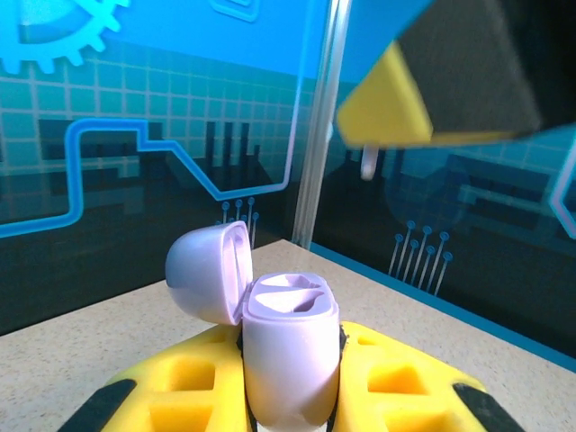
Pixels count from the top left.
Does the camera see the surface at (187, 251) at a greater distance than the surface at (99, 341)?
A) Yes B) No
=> B) No
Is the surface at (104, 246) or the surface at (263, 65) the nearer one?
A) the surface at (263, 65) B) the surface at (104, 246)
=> B) the surface at (104, 246)
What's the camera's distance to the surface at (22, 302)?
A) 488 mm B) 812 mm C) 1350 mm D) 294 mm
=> A) 488 mm
